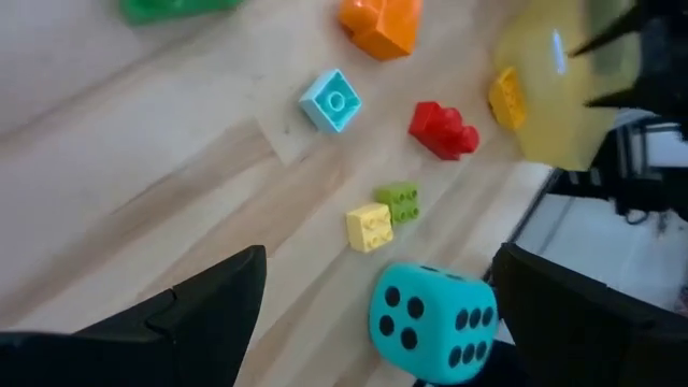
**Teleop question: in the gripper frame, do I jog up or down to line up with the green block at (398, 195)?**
Down.

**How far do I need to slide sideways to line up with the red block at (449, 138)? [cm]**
8.2 centimetres to the right.

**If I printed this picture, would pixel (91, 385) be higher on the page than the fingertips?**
No.

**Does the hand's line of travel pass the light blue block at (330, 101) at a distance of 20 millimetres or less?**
No.

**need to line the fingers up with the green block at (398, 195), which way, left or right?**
Right.

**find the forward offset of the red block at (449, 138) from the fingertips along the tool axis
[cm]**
21.7 centimetres.

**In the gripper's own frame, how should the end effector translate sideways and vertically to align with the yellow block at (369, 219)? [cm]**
0.7 centimetres to the right / 5.6 centimetres down.

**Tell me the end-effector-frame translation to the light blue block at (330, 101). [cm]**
2.2 centimetres to the left / 3.5 centimetres up / 15.3 centimetres forward.

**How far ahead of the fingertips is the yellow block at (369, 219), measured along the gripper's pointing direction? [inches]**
6.2 inches.

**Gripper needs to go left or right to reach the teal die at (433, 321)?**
Right.

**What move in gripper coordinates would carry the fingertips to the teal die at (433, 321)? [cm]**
5.4 centimetres to the right / 12.1 centimetres down / 11.6 centimetres forward.

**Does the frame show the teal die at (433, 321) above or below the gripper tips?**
Below.

